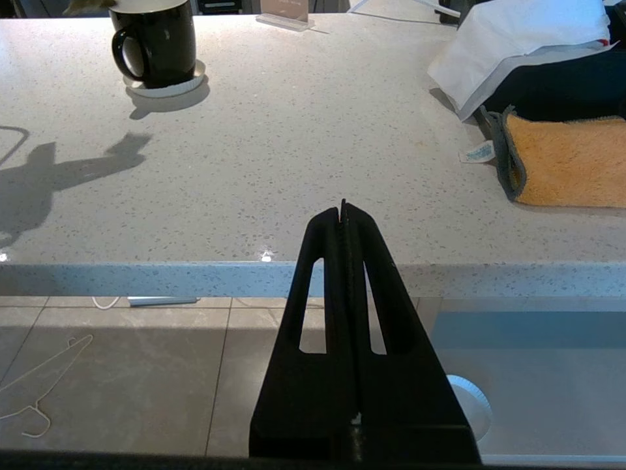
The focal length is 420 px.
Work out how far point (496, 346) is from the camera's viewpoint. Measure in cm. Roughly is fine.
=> 66
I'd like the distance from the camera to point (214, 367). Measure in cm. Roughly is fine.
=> 112
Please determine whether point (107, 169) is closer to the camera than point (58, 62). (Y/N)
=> Y
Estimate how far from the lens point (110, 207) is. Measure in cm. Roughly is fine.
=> 33
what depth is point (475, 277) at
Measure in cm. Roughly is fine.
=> 29
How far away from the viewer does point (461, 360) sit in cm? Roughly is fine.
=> 64
